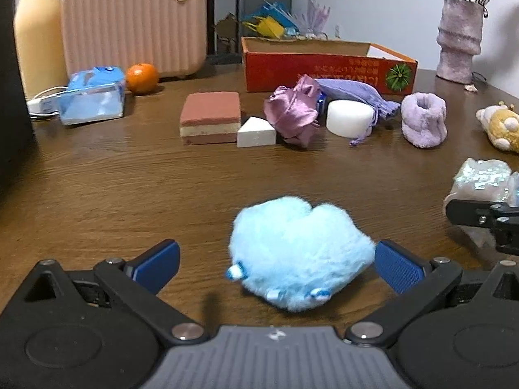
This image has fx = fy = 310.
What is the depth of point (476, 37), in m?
0.654
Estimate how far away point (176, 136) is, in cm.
36.4
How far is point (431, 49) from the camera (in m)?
1.111
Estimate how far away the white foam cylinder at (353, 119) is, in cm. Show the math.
Real span: about 5.6 cm
Edges: (327, 115), (370, 123)
Apparent span = sqrt((370 - 327)^2 + (123 - 115)^2) = 44 px
Depth = focal length * real span / apparent span = 310 * 5.6 / 44 = 39.5 cm
